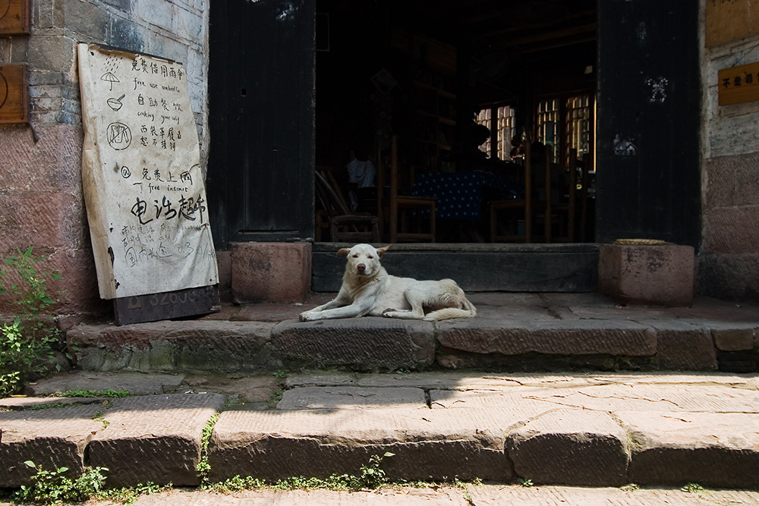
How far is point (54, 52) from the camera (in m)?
3.771
